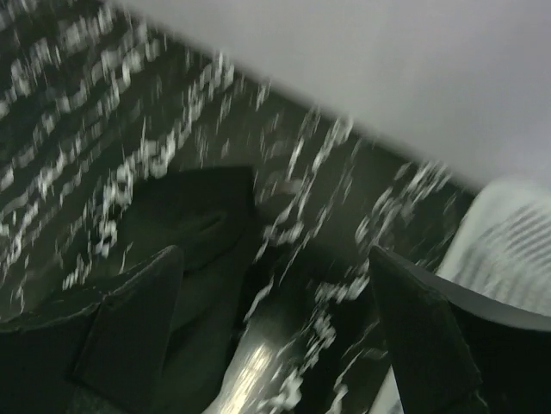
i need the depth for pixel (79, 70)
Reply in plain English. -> In camera coordinates, pixel (79, 70) has a depth of 55.1 centimeters.
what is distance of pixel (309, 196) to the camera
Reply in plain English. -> Pixel (309, 196) is at a depth of 47.2 centimeters.
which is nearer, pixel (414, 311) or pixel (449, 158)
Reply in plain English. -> Between pixel (449, 158) and pixel (414, 311), the nearer to the camera turns out to be pixel (414, 311).
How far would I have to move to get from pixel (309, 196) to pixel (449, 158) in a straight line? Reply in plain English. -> Measured in 3D, the distance from pixel (309, 196) to pixel (449, 158) is 19.7 centimeters.
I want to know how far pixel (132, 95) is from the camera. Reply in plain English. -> The range from the camera to pixel (132, 95) is 53.2 centimeters.
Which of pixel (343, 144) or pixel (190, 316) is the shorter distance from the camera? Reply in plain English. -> Weighing pixel (343, 144) against pixel (190, 316) for camera distance, the nearer is pixel (190, 316).
